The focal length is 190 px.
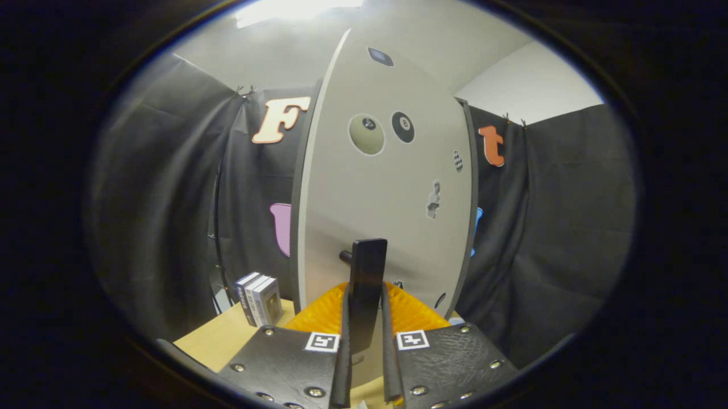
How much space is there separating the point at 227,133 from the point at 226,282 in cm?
94.2

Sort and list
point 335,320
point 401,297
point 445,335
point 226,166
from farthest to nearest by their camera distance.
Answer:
1. point 226,166
2. point 401,297
3. point 335,320
4. point 445,335

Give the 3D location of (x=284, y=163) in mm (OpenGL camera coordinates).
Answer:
(-388, 260, -782)

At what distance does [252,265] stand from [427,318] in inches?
37.28

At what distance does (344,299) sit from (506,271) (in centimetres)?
122.4

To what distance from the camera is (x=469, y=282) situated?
88.9cm

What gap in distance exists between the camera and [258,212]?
30.59 inches

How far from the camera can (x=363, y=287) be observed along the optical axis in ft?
0.39

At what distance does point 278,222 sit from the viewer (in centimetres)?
78.4

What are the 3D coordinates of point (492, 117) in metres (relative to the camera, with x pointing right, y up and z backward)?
(0.766, 0.666, -0.814)

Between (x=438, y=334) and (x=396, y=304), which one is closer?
(x=438, y=334)

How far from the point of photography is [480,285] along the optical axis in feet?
2.92

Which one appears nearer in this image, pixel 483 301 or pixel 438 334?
pixel 438 334

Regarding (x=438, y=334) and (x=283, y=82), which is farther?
(x=283, y=82)

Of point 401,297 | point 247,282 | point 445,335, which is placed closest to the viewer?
point 445,335

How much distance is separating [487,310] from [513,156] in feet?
3.84

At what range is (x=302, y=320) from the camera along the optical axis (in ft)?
0.27

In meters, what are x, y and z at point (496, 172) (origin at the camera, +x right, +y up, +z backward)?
(0.717, 0.250, -0.844)

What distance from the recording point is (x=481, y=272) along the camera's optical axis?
880mm

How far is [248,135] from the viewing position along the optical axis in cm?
76.5

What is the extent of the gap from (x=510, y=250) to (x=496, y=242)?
0.511 feet

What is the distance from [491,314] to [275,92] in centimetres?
216.1

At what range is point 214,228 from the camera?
71.3cm
